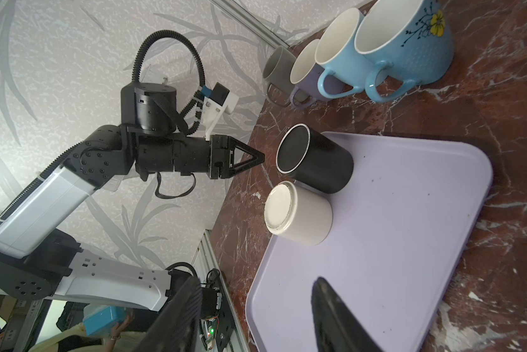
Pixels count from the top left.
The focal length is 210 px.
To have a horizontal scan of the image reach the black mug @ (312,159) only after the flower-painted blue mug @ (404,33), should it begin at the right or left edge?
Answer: right
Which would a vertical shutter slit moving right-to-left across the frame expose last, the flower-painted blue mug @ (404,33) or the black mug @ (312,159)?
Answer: the black mug
